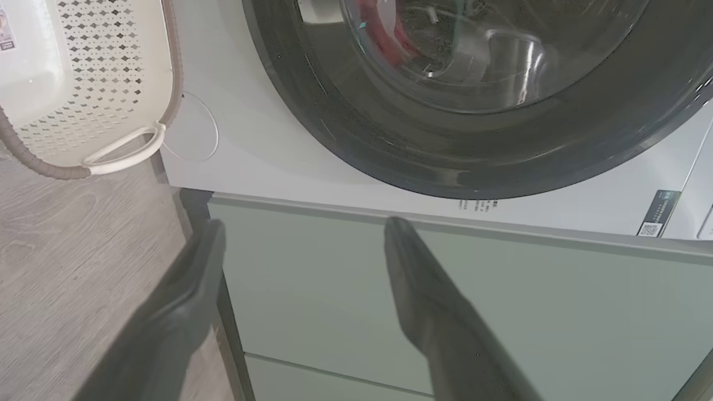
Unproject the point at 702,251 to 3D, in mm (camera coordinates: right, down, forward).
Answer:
(462, 68, 562)

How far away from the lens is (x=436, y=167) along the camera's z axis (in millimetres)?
509

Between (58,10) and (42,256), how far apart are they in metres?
0.310

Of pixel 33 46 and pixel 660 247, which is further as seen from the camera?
pixel 660 247

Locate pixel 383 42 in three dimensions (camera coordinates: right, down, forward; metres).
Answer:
(0.035, -0.210, 0.543)

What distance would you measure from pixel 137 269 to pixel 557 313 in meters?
0.701

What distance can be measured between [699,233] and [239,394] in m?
1.119

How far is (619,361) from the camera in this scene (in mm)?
682

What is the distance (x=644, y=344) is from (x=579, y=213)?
28.6cm

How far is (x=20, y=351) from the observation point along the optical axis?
450 millimetres

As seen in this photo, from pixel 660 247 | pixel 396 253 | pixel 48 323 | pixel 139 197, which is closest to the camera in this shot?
pixel 396 253

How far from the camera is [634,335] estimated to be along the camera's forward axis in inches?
25.49

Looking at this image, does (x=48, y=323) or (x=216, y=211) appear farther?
(x=216, y=211)

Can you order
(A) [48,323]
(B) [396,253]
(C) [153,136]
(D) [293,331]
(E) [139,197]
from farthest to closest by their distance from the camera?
(D) [293,331] → (E) [139,197] → (A) [48,323] → (C) [153,136] → (B) [396,253]

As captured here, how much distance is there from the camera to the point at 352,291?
0.734 metres

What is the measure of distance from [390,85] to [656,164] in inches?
12.74

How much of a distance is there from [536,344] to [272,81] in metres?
0.608

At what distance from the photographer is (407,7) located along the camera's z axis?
0.546 m

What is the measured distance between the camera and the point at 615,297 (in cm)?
61.7

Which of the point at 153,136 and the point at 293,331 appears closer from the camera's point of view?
the point at 153,136

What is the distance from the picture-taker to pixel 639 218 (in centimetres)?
53.1

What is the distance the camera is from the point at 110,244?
59.3 cm

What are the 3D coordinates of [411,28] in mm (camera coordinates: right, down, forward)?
(72, -228, 544)
